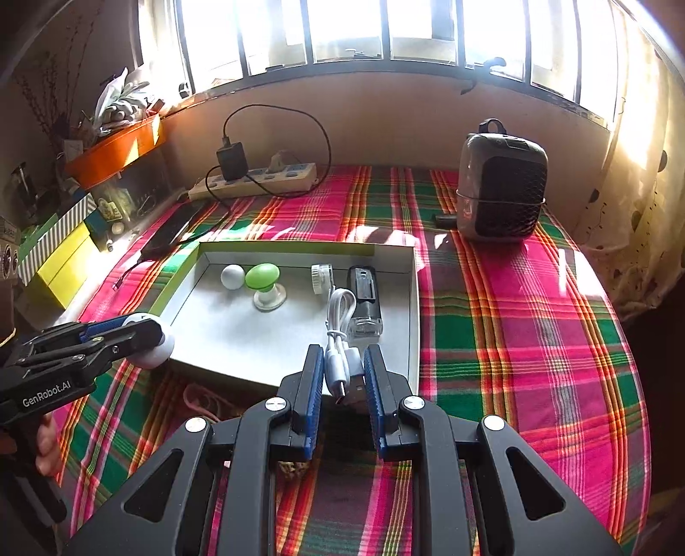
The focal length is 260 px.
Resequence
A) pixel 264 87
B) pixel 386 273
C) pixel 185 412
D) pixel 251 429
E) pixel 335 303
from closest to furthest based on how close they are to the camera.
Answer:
pixel 251 429 → pixel 335 303 → pixel 185 412 → pixel 386 273 → pixel 264 87

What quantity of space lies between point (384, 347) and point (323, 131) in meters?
0.430

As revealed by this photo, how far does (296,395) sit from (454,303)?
191 millimetres

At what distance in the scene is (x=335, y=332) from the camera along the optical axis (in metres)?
0.129

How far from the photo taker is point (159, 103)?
0.373 meters

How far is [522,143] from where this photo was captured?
7.99 inches

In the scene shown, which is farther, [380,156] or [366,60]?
[380,156]

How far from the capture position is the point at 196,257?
273 mm

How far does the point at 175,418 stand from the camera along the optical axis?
16.8cm

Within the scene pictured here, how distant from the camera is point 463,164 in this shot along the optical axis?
0.245 m

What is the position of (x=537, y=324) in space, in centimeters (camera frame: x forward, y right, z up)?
(20.1, 19.1, -3.7)

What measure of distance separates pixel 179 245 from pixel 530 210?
48.1 centimetres

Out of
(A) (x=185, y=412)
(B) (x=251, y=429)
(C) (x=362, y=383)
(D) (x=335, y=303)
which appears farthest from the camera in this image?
(A) (x=185, y=412)

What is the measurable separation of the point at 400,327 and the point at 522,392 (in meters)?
0.120

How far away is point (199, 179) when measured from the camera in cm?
54.4

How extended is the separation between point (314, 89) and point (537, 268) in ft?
1.540

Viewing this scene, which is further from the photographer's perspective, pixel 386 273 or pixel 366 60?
pixel 366 60

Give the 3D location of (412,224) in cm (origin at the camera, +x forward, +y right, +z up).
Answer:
(32.6, 9.3, 8.1)

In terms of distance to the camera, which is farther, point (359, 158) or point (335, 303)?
point (359, 158)

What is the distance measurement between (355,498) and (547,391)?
171 millimetres

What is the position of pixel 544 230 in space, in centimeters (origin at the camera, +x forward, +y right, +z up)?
(30.9, 31.4, 8.7)

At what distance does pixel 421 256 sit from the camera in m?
0.281

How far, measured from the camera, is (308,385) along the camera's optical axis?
0.089 m
